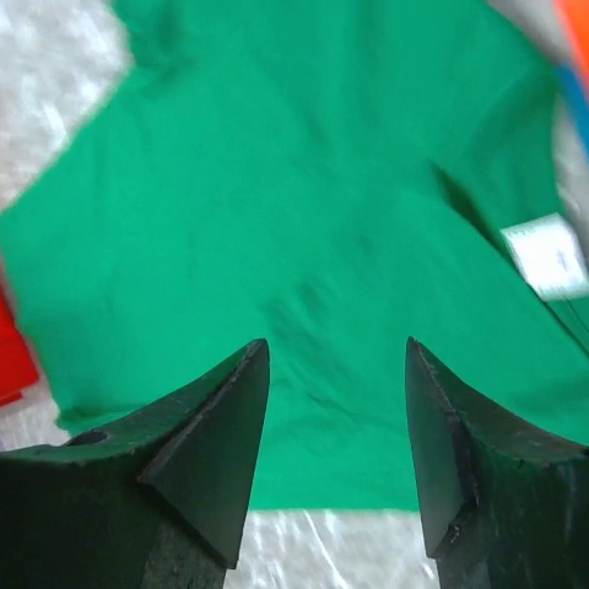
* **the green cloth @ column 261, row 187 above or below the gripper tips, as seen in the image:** above
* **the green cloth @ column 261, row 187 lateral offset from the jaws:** left 6 cm
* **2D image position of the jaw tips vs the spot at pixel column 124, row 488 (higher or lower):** higher
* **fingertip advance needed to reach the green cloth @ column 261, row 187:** 18 cm
